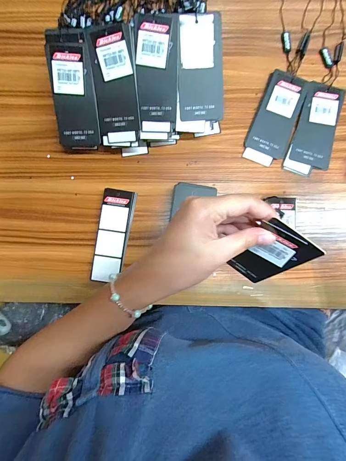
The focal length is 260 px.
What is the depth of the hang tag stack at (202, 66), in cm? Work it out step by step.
Endpoints: (200, 14), (200, 136)
Real size ≈ 14.7 cm
Size in pixels = 136 − 14 = 122 px
Depth = focal length × real size ÷ size in pixels = 260 × 14.7 ÷ 122 = 31.3 cm
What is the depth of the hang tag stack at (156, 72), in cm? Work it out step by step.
Endpoints: (156, 14), (156, 145)
Real size ≈ 15.8 cm
Size in pixels = 145 − 14 = 131 px
Depth = focal length × real size ÷ size in pixels = 260 × 15.8 ÷ 131 = 31.4 cm
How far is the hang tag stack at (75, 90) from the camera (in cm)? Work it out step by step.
Endpoints: (63, 29), (82, 149)
Real size ≈ 14.8 cm
Size in pixels = √((82 − 63)² + (149 − 29)²) = 121 px
Depth = focal length × real size ÷ size in pixels = 260 × 14.8 ÷ 121 = 31.8 cm
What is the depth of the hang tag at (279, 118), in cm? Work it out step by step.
Endpoints: (293, 75), (258, 163)
Real size ≈ 12.6 cm
Size in pixels = √((293 − 258)² + (163 − 75)²) = 95 px
Depth = focal length × real size ÷ size in pixels = 260 × 12.6 ÷ 95 = 34.5 cm
